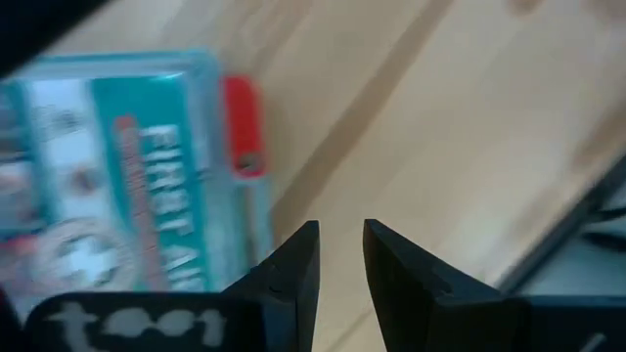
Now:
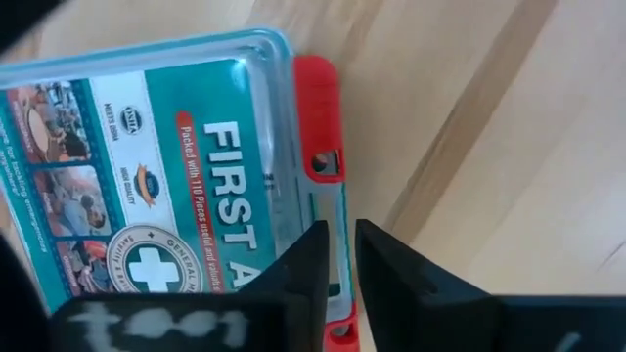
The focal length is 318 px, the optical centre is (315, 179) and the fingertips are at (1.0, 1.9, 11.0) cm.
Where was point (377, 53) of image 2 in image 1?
[280, 74]
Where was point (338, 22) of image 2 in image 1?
[250, 42]
